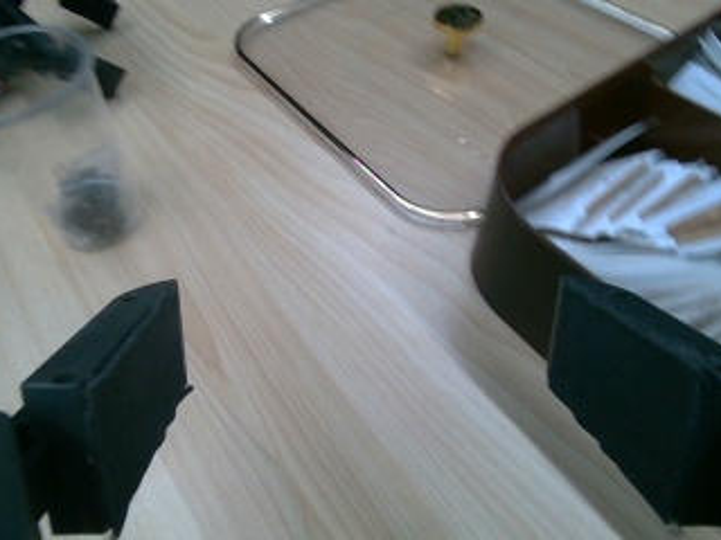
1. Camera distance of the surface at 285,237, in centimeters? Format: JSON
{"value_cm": 26.2}
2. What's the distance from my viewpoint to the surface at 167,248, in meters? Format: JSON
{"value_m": 0.258}
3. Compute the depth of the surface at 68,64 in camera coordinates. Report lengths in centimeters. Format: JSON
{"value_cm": 22.4}
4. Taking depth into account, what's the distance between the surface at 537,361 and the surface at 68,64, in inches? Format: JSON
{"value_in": 10.2}
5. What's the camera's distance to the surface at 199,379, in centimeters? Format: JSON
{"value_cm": 21.6}
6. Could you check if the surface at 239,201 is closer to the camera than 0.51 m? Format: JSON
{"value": true}
